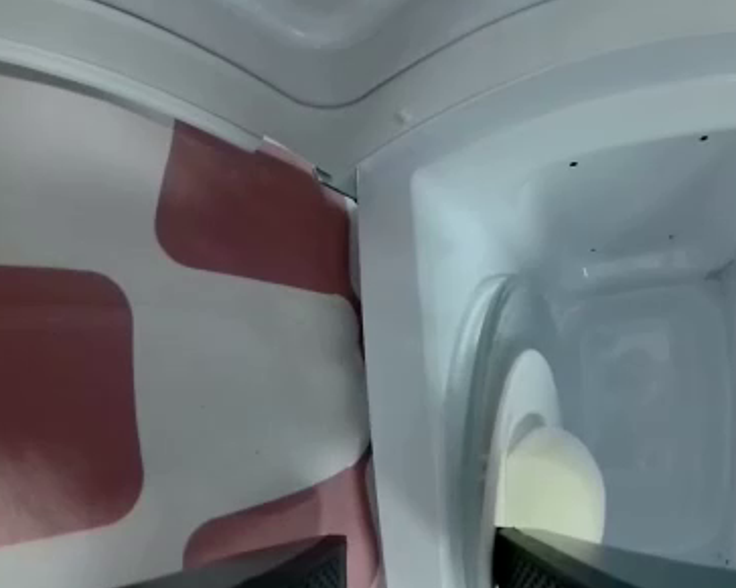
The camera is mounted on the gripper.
* **closer one (the point at (394,511), the open microwave at pixel (676,258)):** the point at (394,511)
* **the point at (256,159) depth (from camera):** 12.3 cm
* **the point at (420,432) camera distance:** 9.3 cm
* **the point at (181,292) camera depth:** 9.3 cm
* **camera proximity the point at (589,384) vs the point at (457,483):** the point at (457,483)
* **straight-line distance the open microwave at pixel (676,258) to the point at (256,159):** 30.6 cm
* **the point at (189,234) z distance from camera:** 9.9 cm
